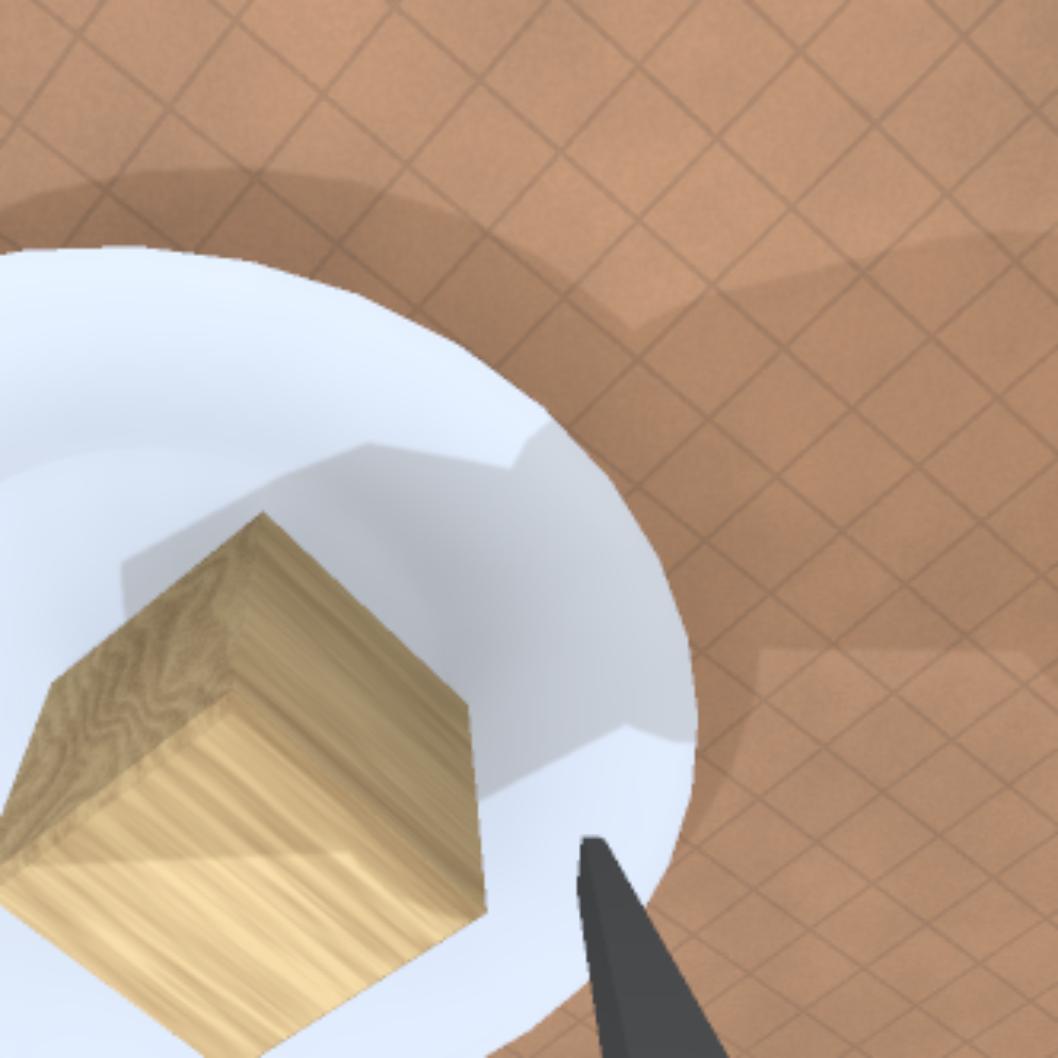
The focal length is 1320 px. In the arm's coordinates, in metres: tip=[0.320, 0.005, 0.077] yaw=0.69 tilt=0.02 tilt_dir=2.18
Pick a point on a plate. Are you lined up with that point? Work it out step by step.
Plate: at (36, 517)
Going straight down, the gripper lands at: (215, 849)
Error right in the image ~ -0.030 m
Error up in the image ~ 0.019 m
Image right, in the arm's axes = (cos(yaw), sin(yaw)) = (cos(0.69), sin(0.69)) = (0.771, 0.637)
Image up, in the arm's axes = (-sin(yaw), cos(yaw)) = (-0.637, 0.771)
Move = error right * image right + error up * image up = -0.030 * (0.771, 0.637) + 0.019 * (-0.637, 0.771) = (-0.035, -0.004) m
Goal = tip + move = (0.320, 0.005) + (-0.035, -0.004) = (0.285, 0.001) m
Distance to move = sqrt((-0.035)**2 + (-0.004)**2) = 0.035 m
Lined up (within 0.02 m)? 0.035 >= 0.02, so no
